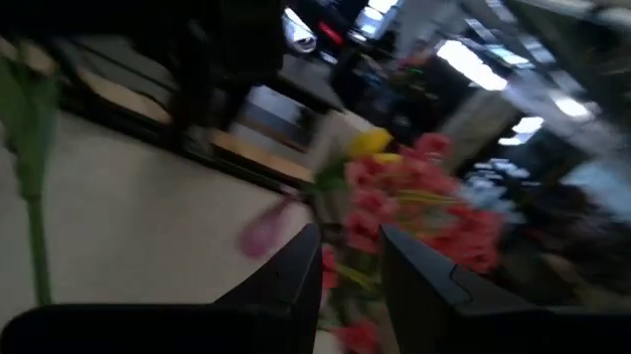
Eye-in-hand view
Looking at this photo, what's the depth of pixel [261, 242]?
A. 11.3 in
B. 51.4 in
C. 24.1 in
C
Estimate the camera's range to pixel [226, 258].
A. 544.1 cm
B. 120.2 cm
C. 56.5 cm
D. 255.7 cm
C
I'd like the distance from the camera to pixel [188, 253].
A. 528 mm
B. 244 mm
A
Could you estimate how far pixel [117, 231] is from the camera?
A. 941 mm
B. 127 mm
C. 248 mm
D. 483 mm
D
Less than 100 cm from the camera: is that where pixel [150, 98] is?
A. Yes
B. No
A
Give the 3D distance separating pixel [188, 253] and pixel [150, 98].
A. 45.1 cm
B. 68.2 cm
A
